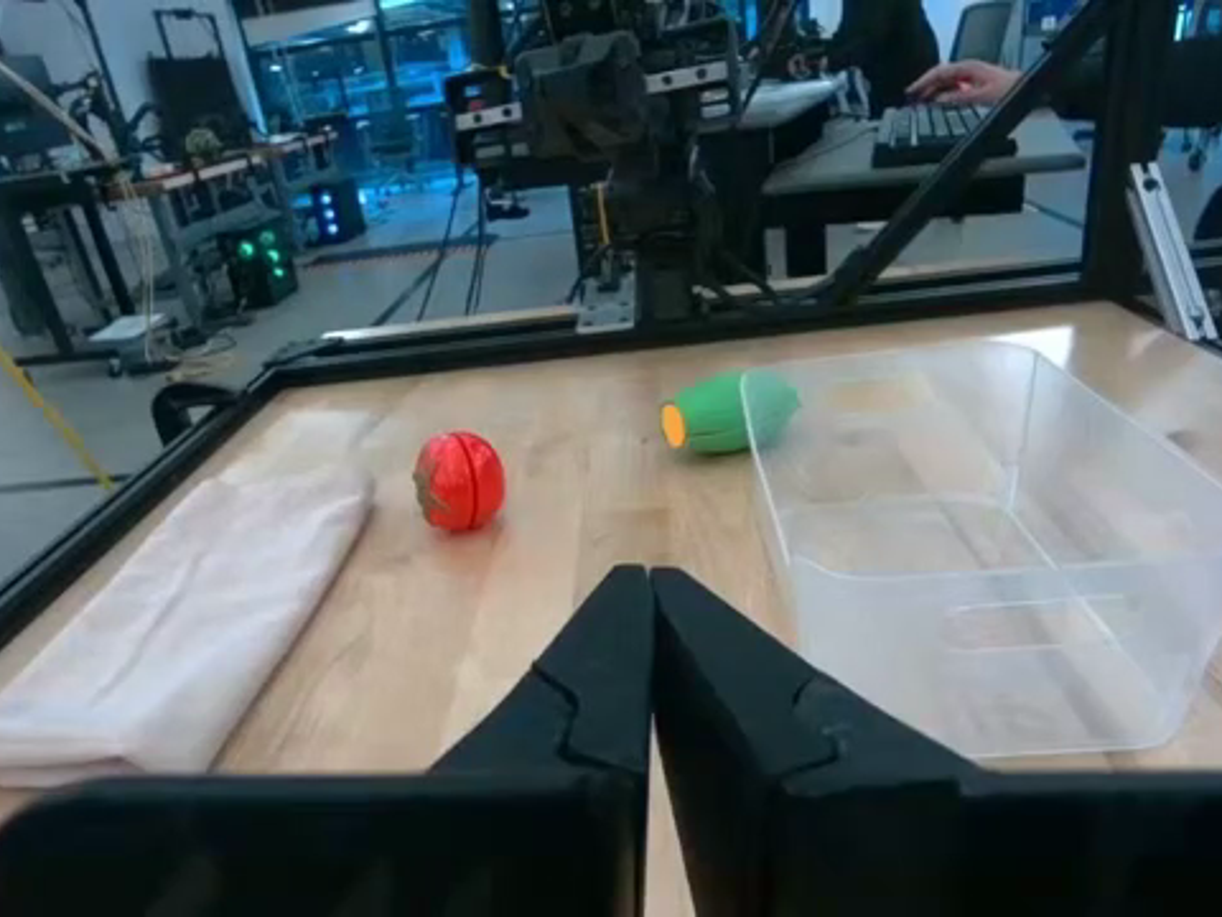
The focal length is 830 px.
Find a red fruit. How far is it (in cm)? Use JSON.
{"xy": [459, 480], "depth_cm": 44.3}
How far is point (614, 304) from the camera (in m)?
0.773
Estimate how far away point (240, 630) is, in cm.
38.7
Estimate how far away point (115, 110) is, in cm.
380.4
